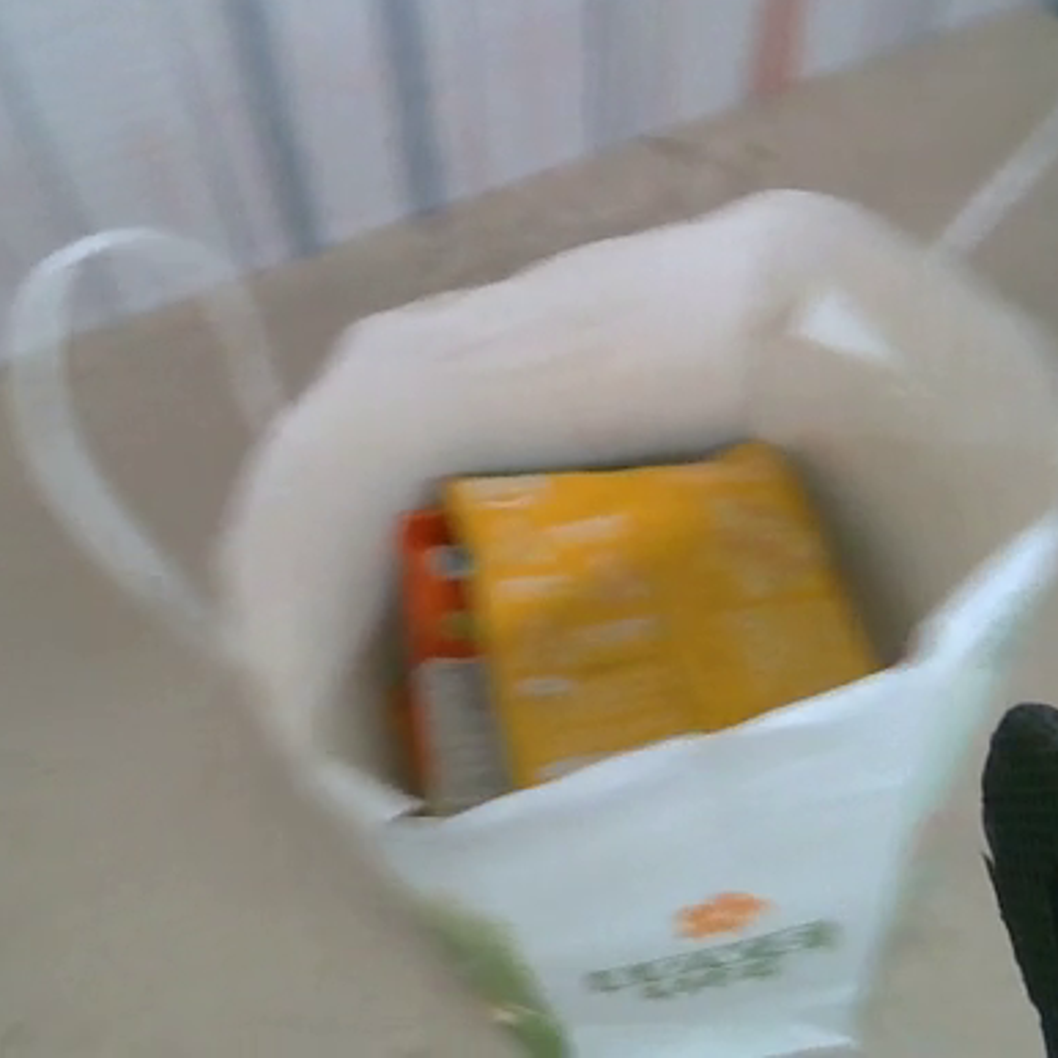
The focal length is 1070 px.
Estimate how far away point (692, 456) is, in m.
0.425
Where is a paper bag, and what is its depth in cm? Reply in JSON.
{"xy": [689, 949], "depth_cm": 30.7}
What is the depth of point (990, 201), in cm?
68.3
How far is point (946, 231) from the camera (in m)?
0.668
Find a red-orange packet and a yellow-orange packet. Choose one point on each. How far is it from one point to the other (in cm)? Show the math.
Red-orange packet: at (420, 661), depth ~ 38.4 cm
Yellow-orange packet: at (648, 607), depth ~ 35.6 cm
Difference in the image plane ~ 8.1 cm
Depth difference = 38.4 - 35.6 = 2.8 cm
Straight-line distance = sqrt(difference in the image plane**2 + depth difference**2) = sqrt(8.1**2 + 2.8**2) = 8.6 cm
